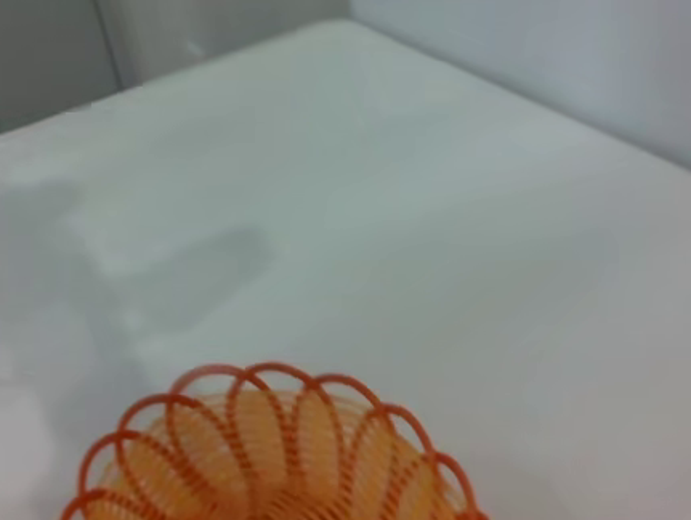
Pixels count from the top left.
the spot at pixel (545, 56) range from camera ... 0.653 meters
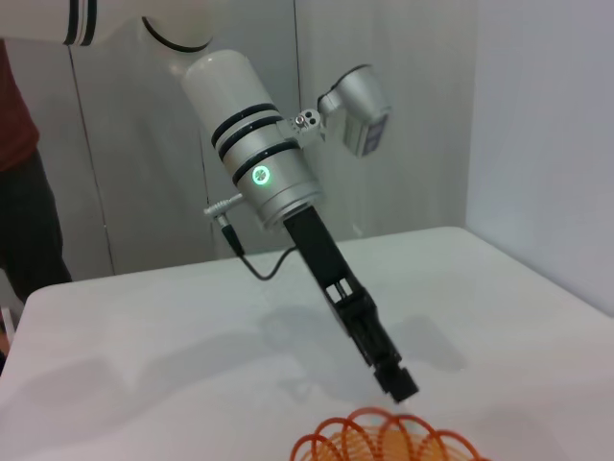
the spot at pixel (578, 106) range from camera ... 0.619 meters
